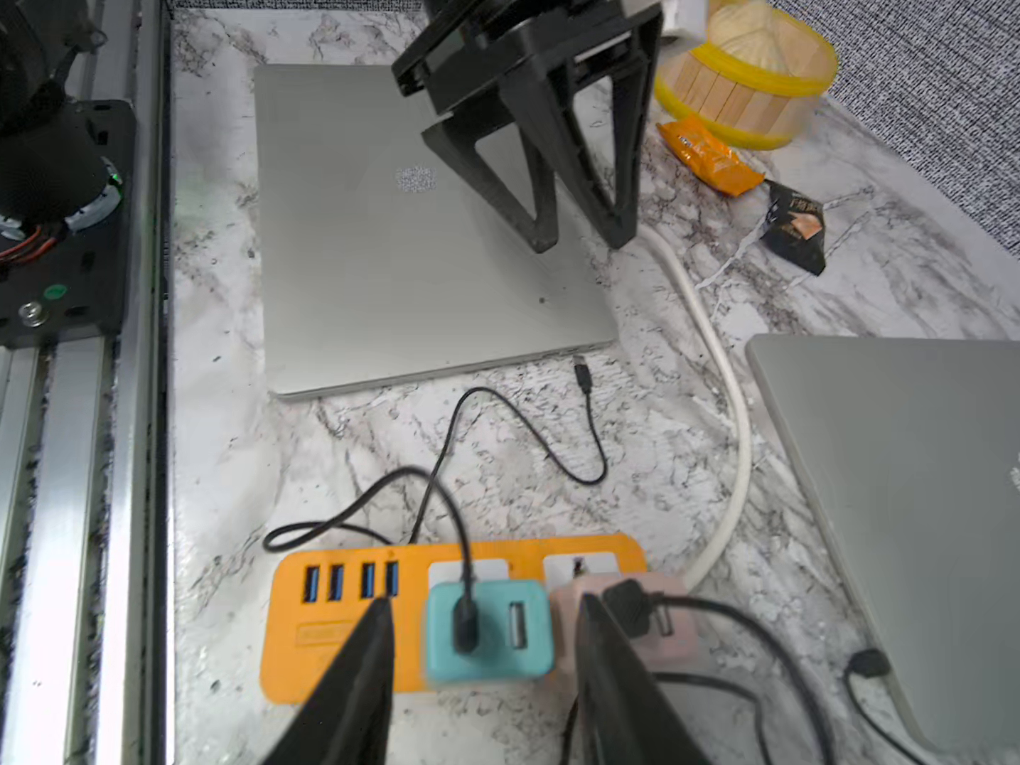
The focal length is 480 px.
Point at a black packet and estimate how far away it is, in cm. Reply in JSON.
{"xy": [796, 226], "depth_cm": 39.4}
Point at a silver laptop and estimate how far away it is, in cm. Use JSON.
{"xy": [990, 468], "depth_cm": 30.3}
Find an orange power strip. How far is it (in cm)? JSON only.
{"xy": [327, 584], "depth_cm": 19.2}
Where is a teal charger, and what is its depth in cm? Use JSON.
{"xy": [516, 653], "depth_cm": 15.0}
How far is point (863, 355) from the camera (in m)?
0.337
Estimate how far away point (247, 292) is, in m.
0.297
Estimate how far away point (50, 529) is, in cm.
21.4
